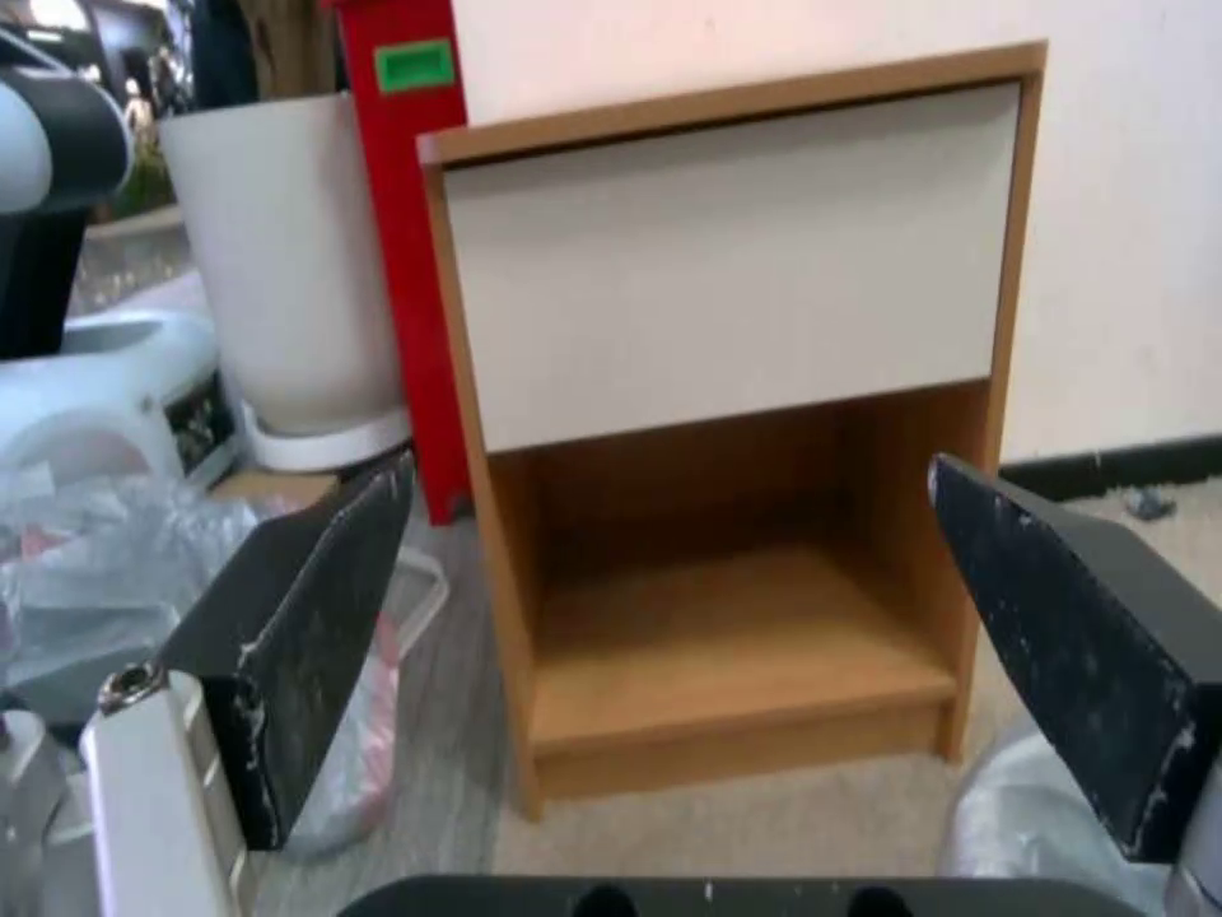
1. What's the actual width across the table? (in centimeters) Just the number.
39
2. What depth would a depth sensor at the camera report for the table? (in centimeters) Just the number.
41
